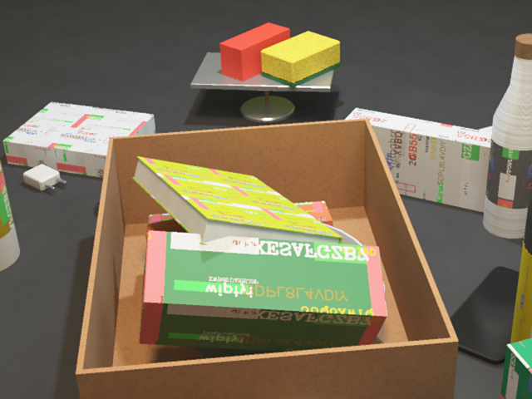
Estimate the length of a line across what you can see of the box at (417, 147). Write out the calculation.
Actual span ≈ 9.5 cm
Edge pixels: (409, 195), (422, 121)
Apparent span = √((422 − 409)² + (195 − 121)²) = 75 px
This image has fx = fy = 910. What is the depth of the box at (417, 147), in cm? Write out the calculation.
Depth = focal length × actual span / apparent span = 910 × 9.5 / 75 = 115.3 cm
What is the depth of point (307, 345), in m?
0.80
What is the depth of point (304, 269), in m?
0.78
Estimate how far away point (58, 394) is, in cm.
86.0
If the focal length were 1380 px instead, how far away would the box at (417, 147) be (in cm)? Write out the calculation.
Depth = focal length × actual span / apparent span = 1380 × 9.5 / 75 = 174.8 cm
